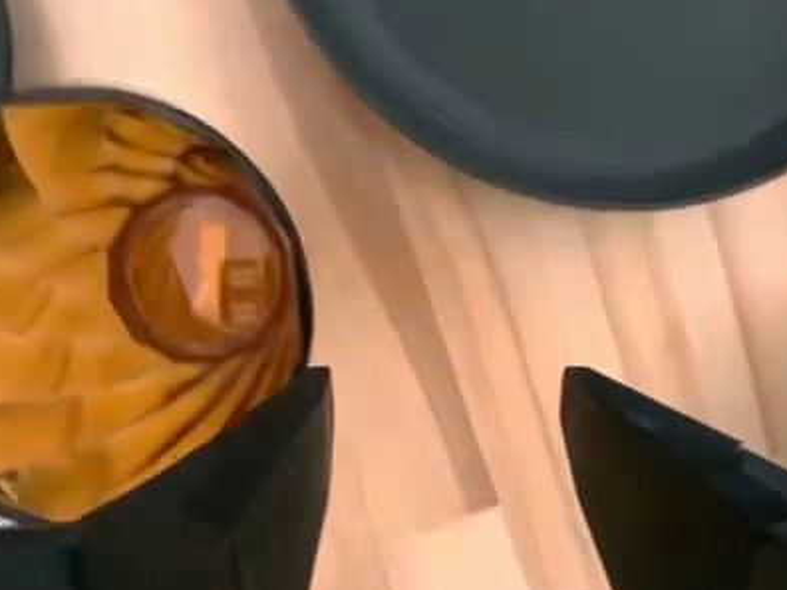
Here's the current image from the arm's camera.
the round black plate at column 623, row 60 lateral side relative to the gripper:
Right.
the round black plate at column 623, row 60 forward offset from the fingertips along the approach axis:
0.17 m.
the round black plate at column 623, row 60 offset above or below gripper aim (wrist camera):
Up: 0.05 m.
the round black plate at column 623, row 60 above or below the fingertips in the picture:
Above.
